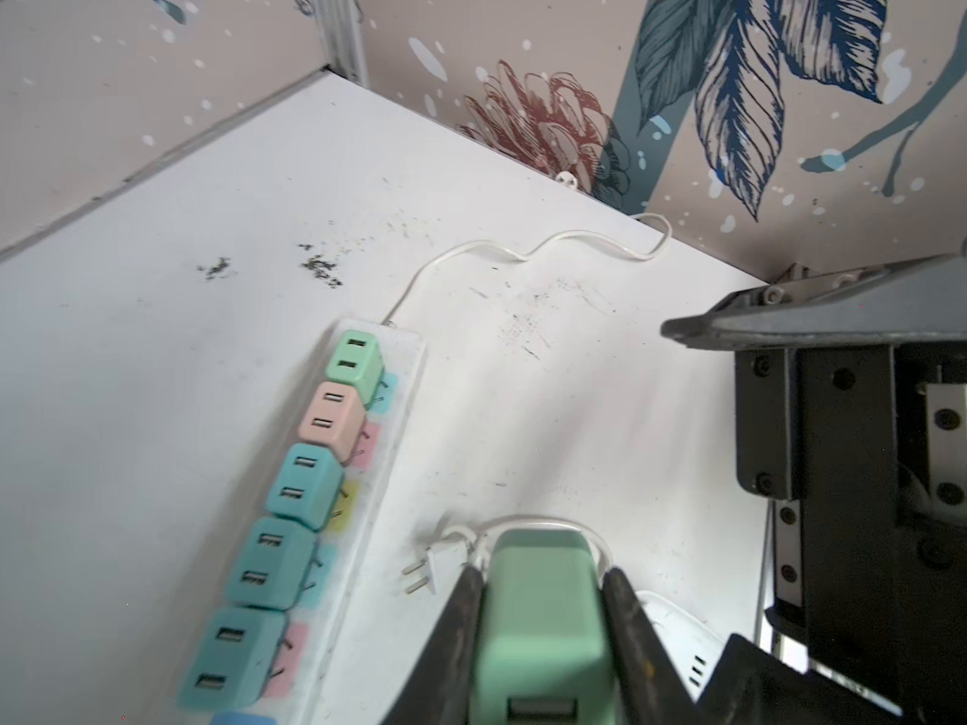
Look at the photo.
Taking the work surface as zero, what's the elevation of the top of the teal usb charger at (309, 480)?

About 0.077 meters.

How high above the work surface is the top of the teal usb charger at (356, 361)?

About 0.077 meters.

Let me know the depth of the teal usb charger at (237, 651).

About 0.204 meters.

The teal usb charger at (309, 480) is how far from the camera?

About 0.247 meters.

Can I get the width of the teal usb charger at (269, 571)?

About 0.038 meters.

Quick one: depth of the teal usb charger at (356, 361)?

About 0.291 meters.

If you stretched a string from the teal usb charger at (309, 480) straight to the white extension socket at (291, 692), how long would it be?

About 0.110 meters.

